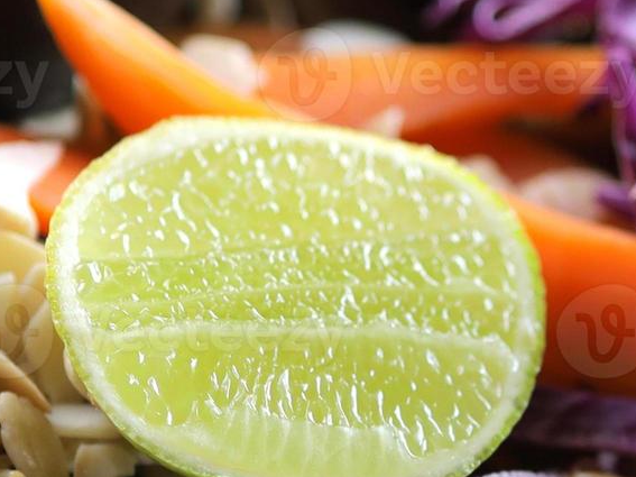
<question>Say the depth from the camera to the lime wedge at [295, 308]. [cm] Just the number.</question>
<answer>21.6</answer>
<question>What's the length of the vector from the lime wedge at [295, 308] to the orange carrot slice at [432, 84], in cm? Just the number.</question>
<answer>6.4</answer>
